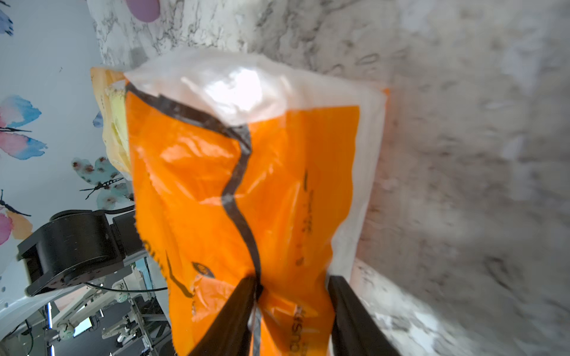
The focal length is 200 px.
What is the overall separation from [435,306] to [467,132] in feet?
0.236

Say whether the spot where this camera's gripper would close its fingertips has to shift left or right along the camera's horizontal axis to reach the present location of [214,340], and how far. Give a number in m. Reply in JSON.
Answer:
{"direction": "left", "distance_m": 0.023}

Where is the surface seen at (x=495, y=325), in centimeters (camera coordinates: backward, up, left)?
(-7.6, -5.3, -8.0)

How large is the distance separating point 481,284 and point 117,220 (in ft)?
1.323

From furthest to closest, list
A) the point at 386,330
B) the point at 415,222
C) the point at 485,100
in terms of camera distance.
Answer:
the point at 386,330, the point at 415,222, the point at 485,100

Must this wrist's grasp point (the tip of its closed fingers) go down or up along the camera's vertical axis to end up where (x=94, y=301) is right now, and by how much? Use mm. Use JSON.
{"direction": "down", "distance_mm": 476}

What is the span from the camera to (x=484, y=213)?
0.070m

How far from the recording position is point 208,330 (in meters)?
0.067

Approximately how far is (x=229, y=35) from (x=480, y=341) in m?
0.199

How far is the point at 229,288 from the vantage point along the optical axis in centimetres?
8.4

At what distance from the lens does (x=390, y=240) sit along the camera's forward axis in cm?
9.5

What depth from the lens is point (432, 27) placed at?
0.221ft

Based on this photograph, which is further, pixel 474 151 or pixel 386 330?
pixel 386 330

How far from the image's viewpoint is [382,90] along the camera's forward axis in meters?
0.082

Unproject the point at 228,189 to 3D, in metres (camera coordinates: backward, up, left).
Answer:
(-0.071, -0.004, 0.021)

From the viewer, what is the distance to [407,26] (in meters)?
0.072

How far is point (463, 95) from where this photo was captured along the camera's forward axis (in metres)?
0.067

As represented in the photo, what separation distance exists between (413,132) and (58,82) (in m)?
0.648

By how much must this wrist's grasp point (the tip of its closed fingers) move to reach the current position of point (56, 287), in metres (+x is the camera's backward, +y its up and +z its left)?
(-0.142, -0.072, 0.274)

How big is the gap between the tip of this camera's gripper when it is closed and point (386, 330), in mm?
63

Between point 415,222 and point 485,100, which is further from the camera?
point 415,222

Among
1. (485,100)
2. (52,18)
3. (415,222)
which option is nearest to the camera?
(485,100)

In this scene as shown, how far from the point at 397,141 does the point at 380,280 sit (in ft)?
0.221

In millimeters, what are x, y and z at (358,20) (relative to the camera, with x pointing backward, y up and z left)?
(-82, 60, -30)

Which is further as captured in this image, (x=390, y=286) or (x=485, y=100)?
(x=390, y=286)

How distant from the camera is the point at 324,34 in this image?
9.2cm

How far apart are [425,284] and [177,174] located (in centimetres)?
11.4
